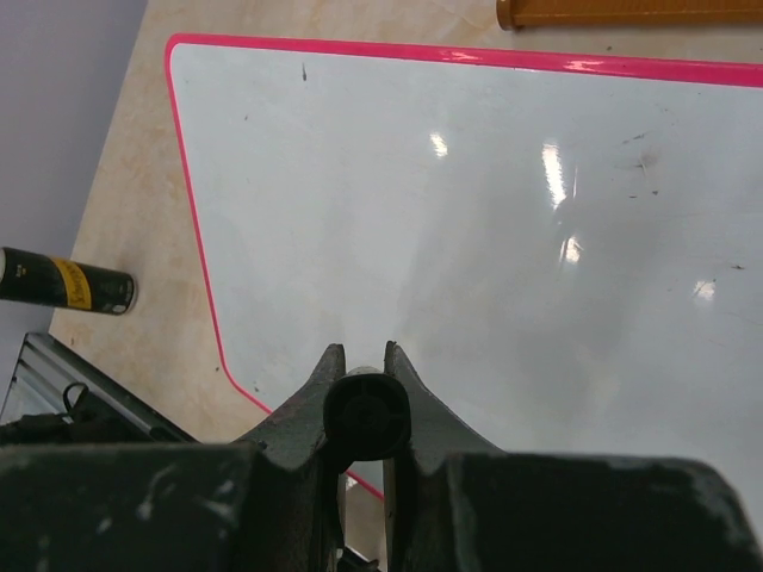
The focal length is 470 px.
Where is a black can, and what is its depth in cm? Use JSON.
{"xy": [66, 286], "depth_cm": 51.7}
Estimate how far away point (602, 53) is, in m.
0.338
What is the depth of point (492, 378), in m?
0.236
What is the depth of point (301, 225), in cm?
28.0
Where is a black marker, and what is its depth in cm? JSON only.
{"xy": [364, 417], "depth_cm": 8.4}
